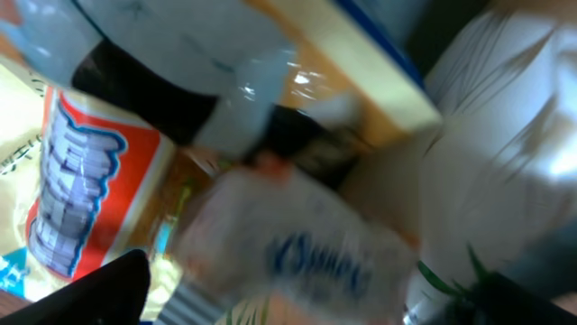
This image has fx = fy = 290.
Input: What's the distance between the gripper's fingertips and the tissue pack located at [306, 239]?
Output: 3.1 centimeters.
